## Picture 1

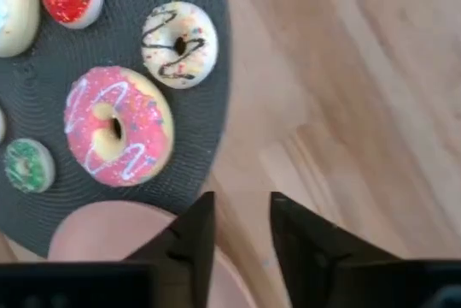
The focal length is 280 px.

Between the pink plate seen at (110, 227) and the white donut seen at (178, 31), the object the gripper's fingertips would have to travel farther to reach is the pink plate.
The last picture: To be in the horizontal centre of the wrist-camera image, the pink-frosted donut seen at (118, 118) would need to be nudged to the right.
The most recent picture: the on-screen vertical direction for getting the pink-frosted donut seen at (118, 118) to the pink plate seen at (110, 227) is down
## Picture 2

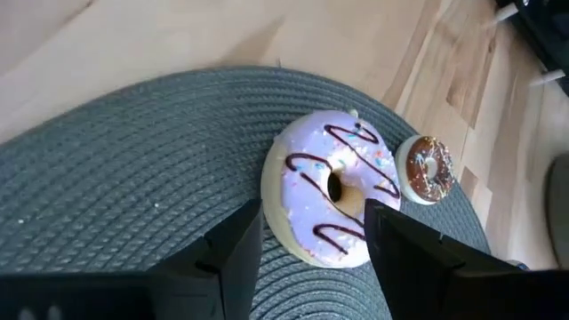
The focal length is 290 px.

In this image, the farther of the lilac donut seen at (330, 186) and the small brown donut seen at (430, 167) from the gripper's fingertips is the small brown donut.
